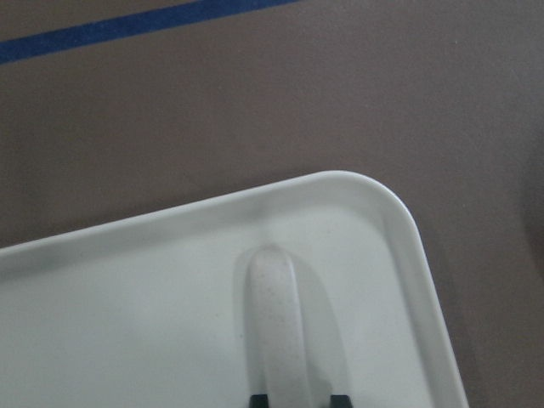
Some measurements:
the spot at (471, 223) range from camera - 17.7 centimetres.
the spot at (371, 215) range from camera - 16.9 centimetres.
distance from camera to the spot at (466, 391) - 16.6 centimetres.
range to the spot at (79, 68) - 17.3 centimetres.
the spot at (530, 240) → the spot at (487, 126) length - 5.5 centimetres.
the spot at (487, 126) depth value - 18.3 centimetres.
